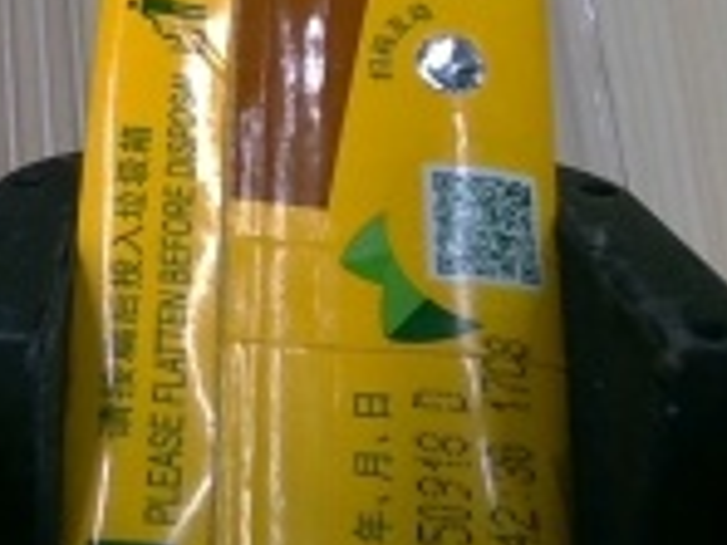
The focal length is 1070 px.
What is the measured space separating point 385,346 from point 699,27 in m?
0.326

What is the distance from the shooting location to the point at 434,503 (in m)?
0.073

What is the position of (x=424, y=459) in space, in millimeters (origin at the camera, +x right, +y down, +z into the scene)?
(4, 12, 73)

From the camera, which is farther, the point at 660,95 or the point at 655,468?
the point at 660,95

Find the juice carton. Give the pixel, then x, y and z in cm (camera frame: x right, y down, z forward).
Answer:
(321, 380), at (-0.3, 0.7, 7.3)

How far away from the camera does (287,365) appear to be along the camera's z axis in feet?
0.237

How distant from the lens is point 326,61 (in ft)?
0.253

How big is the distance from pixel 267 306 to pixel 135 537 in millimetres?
17

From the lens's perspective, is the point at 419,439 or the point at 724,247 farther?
the point at 724,247

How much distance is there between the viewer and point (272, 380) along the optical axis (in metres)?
0.072

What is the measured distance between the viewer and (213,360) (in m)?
0.072

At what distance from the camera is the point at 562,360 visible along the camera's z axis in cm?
7.7

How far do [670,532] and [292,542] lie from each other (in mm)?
23

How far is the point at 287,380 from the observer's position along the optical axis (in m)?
0.072

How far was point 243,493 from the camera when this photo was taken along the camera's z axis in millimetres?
71

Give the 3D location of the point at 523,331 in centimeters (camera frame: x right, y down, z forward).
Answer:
(1.1, 0.4, 7.7)
